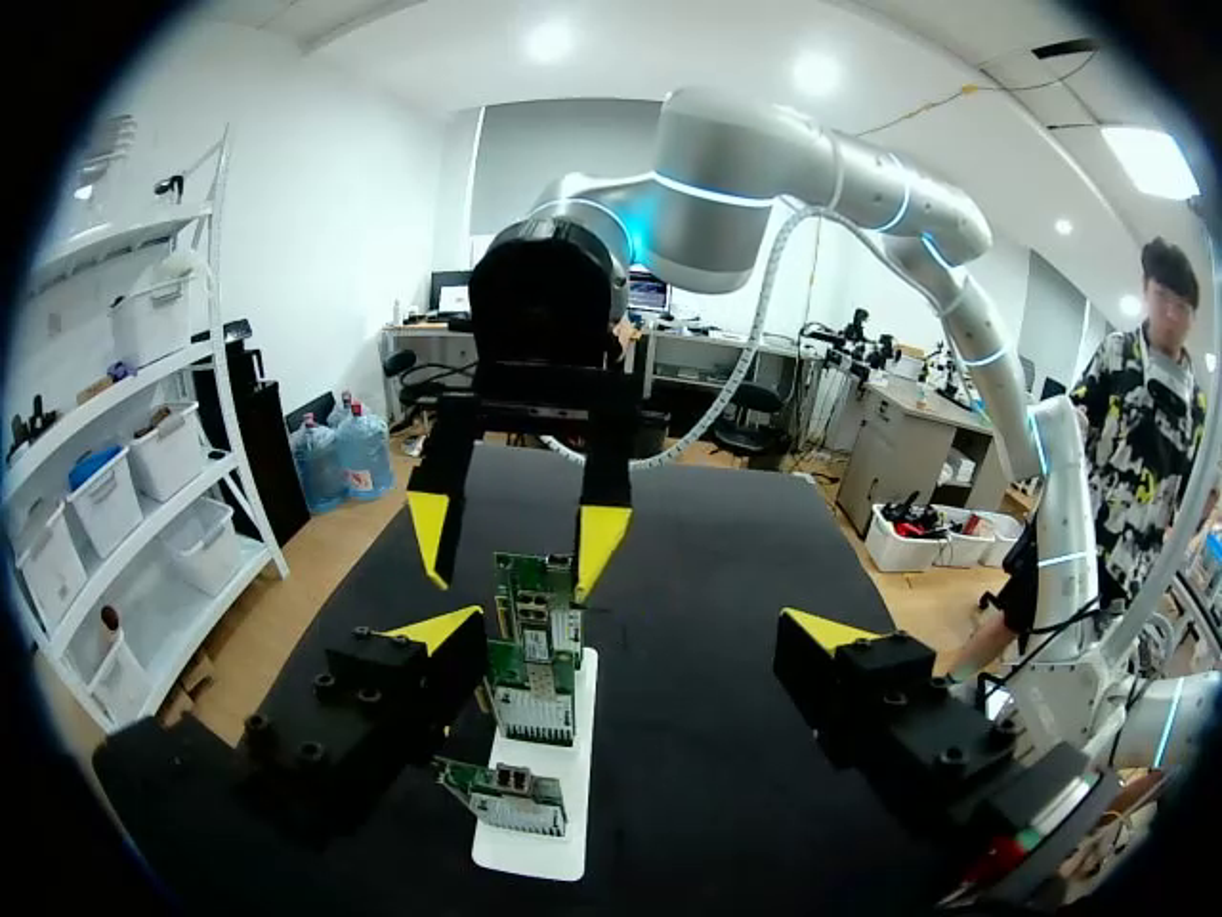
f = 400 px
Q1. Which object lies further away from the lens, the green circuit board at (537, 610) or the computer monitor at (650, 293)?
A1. The computer monitor is further.

